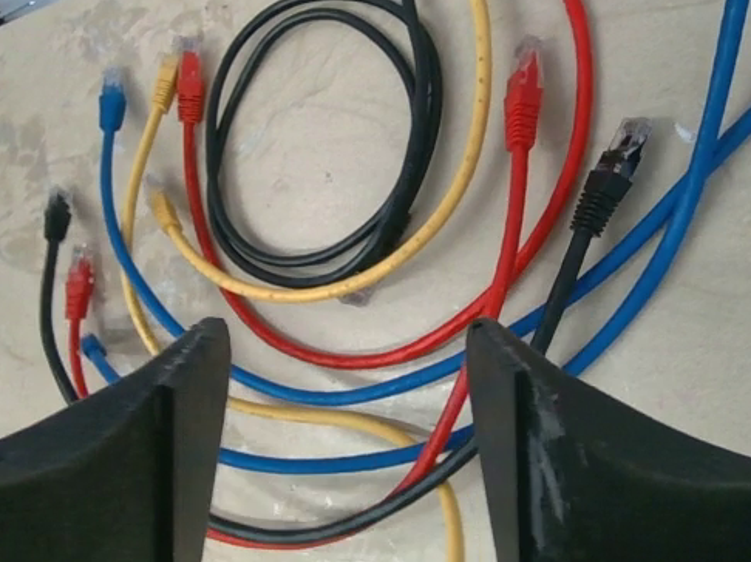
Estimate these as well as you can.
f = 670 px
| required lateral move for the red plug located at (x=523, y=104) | right |
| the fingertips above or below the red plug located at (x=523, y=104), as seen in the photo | below |
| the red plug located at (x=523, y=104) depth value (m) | 0.231 |
